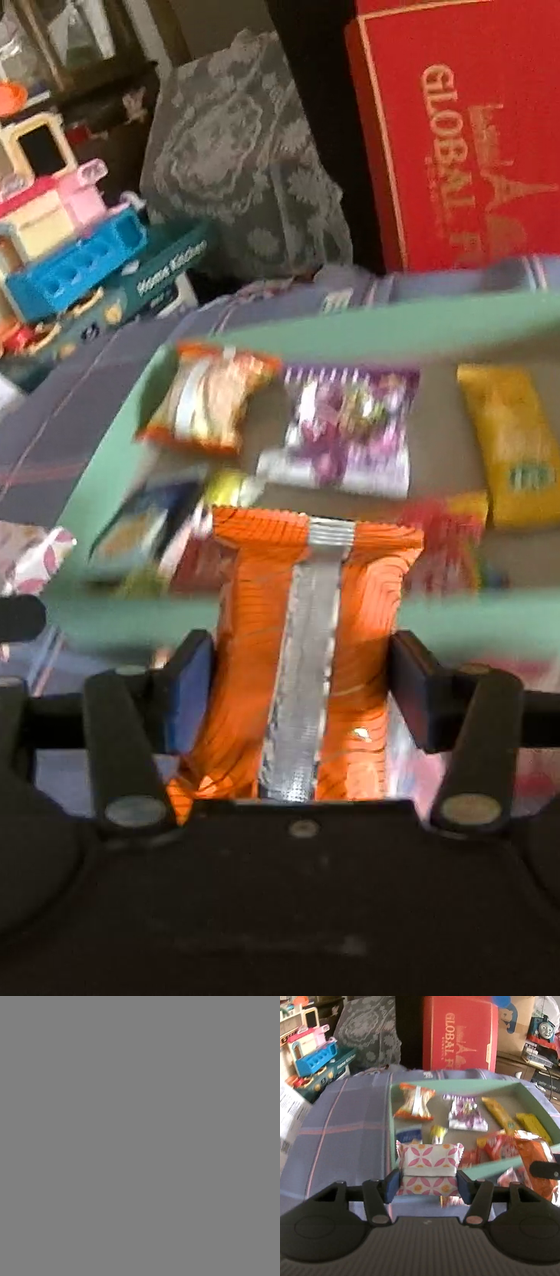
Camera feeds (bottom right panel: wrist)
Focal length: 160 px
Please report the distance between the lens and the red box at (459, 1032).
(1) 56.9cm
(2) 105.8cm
1
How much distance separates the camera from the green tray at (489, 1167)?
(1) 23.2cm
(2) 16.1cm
1
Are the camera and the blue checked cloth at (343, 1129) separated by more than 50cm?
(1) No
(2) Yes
1
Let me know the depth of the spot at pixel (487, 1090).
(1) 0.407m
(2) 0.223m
1
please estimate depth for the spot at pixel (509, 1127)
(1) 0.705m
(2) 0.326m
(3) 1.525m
2
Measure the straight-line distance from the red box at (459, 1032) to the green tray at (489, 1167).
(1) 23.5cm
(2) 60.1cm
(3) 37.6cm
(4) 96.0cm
2
